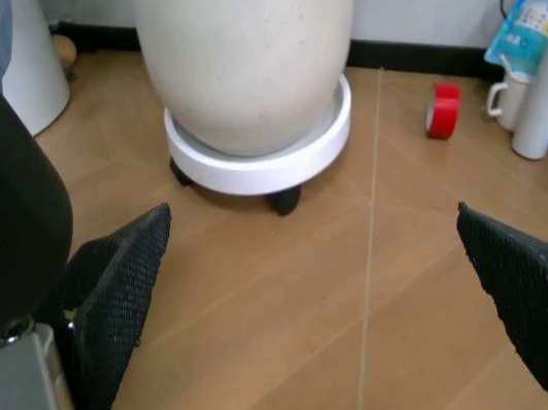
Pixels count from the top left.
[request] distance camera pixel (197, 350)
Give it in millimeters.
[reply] 511 mm
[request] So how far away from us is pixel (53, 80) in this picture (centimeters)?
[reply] 91 cm
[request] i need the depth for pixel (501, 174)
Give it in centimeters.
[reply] 69 cm
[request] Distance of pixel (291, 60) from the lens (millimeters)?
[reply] 497 mm
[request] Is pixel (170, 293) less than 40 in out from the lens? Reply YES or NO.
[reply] YES
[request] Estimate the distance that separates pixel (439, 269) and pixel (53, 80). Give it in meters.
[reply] 1.01 m
